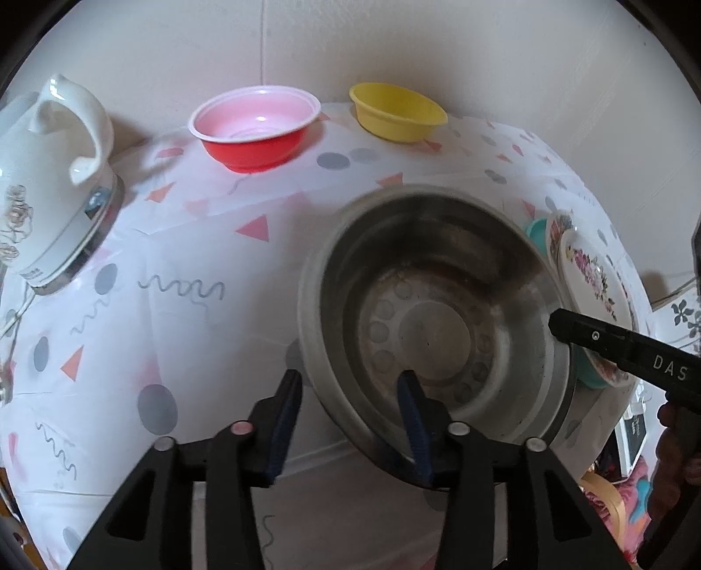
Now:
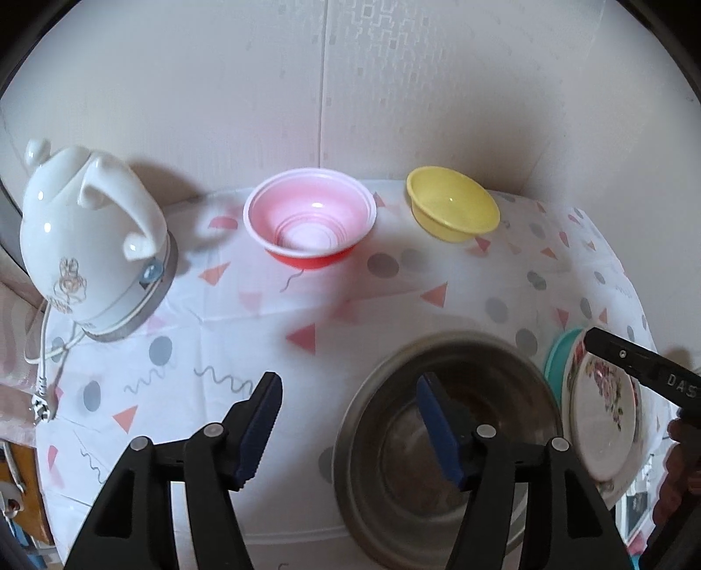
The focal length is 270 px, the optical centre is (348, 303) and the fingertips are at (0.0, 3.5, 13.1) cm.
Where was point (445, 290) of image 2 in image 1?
[401, 178]
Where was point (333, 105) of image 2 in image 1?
[274, 36]
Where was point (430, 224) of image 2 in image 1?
[377, 124]
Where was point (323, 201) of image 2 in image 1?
[266, 115]
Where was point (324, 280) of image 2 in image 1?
[273, 178]
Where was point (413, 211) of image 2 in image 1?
[359, 118]
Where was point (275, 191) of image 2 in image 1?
[219, 110]
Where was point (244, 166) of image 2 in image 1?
[190, 105]
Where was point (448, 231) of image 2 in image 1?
[396, 127]
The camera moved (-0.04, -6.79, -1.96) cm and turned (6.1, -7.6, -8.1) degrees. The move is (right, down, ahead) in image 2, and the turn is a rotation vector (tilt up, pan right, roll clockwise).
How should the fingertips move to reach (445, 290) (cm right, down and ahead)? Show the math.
Match in image 1: (401, 178)
Lens distortion: too large to triangulate
Depth ≈ 24.5 cm
Right of the camera ≈ 9.2 cm
Down from the camera ≈ -1.2 cm
From the fingertips = (right, down, depth) − fingertips = (9.2, -1.2, 24.5) − (0.0, 3.5, 13.1) = (9.2, -4.7, 11.4) cm
Between the fingers? no
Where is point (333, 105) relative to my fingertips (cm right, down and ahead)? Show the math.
Match in image 1: (274, 36)
Lens distortion: too large to triangulate
Depth ≈ 22.9 cm
Right of the camera ≈ -1.6 cm
Down from the camera ≈ -21.0 cm
From the fingertips = (right, down, depth) − fingertips = (-1.6, -21.0, 22.9) − (0.0, 3.5, 13.1) = (-1.6, -24.5, 9.8) cm
Between the fingers? no
